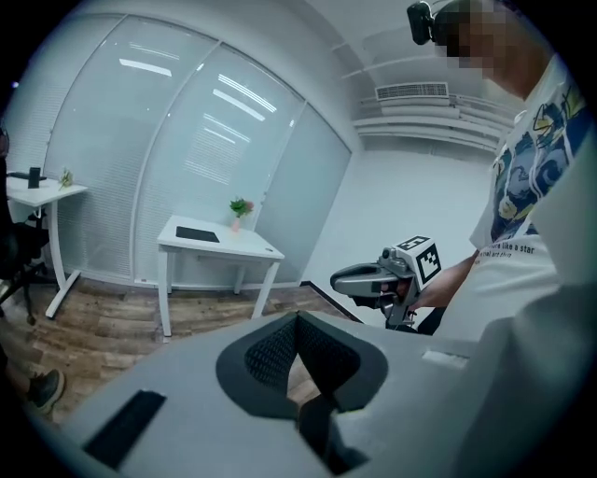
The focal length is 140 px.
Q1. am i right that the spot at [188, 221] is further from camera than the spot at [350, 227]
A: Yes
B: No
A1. B: No

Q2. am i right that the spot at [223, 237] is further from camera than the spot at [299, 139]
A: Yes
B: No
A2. B: No

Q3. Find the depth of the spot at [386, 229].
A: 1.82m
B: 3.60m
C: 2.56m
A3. A: 1.82m

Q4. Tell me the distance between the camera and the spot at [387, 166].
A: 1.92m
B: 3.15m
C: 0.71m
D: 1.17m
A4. A: 1.92m

